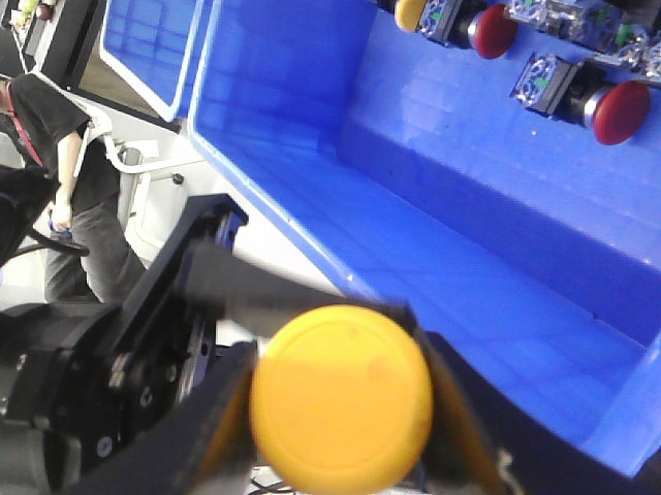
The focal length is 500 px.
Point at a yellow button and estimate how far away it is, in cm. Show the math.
Pixel: (341, 394)
Opposite edges: (251, 400), (431, 400)
Apparent size = 431 - 251 = 180 px
Physical size: about 3.2 cm
Depth = focal length * physical size / apparent size = 500 * 3.2 / 180 = 8.9 cm
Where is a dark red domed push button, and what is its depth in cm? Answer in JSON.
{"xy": [621, 112], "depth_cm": 30.0}
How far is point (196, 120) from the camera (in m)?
0.47
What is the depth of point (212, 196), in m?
0.19
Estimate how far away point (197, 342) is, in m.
0.18
